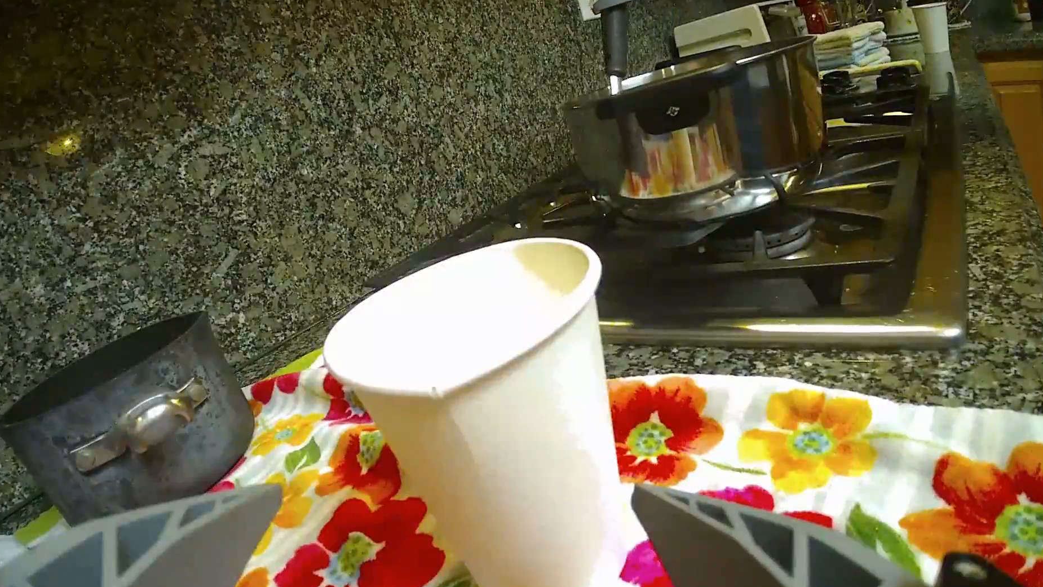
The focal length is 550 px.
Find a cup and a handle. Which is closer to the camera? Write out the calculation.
Cup: pixel (517, 475), depth ~ 14.4 cm
Handle: pixel (166, 413), depth ~ 30.6 cm
Compare the depths: 14.4 < 30.6
Answer: cup
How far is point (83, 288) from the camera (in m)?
0.46
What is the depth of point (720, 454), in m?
0.22
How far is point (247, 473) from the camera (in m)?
0.34
